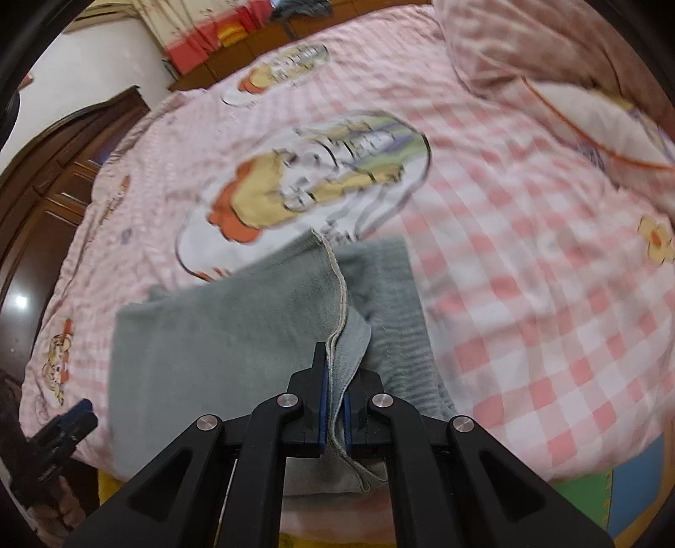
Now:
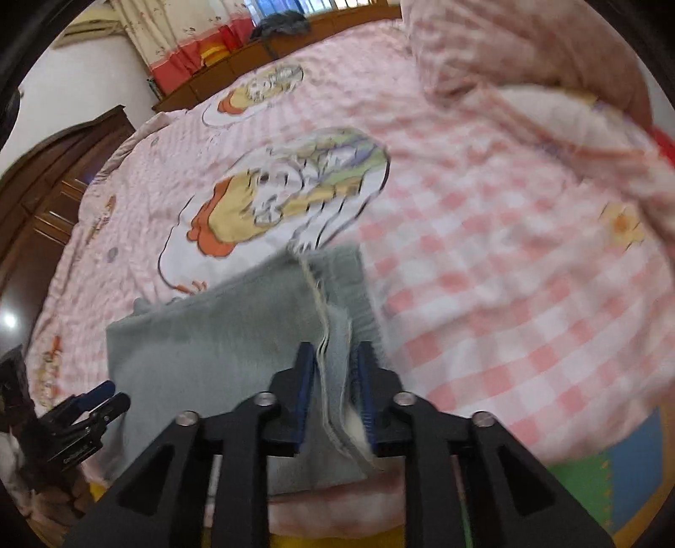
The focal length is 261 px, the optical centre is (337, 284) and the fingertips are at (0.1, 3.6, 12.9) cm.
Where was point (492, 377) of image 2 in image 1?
[537, 388]
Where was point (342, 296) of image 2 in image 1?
[390, 293]
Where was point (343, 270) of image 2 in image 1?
[392, 264]
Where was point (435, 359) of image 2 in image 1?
[484, 367]
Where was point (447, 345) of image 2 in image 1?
[498, 353]
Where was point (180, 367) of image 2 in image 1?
[192, 359]
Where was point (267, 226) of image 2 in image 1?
[298, 211]
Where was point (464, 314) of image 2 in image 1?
[515, 321]
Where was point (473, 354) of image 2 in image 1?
[522, 364]
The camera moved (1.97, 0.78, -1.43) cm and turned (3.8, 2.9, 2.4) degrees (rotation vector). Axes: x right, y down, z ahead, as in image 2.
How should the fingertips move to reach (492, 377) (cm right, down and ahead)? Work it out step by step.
Same point in image 1: (537, 388)
Lens distortion: too large to triangulate
Depth by eye ~ 11.4 cm
Right of the camera ~ 8.1 cm
Down from the camera ~ 4.9 cm
From the fingertips = (right, down, depth) - fingertips = (8.1, 4.9, 11.4) - (0.1, 3.6, 12.9) = (8.0, 1.3, -1.5) cm
Between the fingers? no
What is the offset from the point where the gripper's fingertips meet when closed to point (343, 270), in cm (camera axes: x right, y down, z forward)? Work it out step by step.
Same point in image 1: (392, 264)
Lens distortion: small
Without the rotation = (392, 264) rotated by (-3.8, -2.9, -2.4) degrees = (378, 279)
Parallax in x = 378 - 343 = 35 px
Pixels from centre = 378 - 337 = 41 px
Depth = (focal length * move right - pixels from centre * move ahead) / parallax = (261 * 1.97 - 41 * (-1.43)) / 35 = (514.17 - (-58.63)) / 35 = 572.8 / 35 = 16.4 cm
Right of the camera = (x - centre x) * depth / focal length = (343 - 337) * 16.4 / 261 = 0.4 cm
Down from the camera = (y - centre y) * depth / focal length = (270 - 284) * 16.4 / 261 = -0.9 cm
From the fingertips = (right, down, depth) - fingertips = (0.4, -0.9, 16.4) - (0.1, 3.6, 12.9) = (0.3, -4.5, 3.5) cm
Between the fingers? no
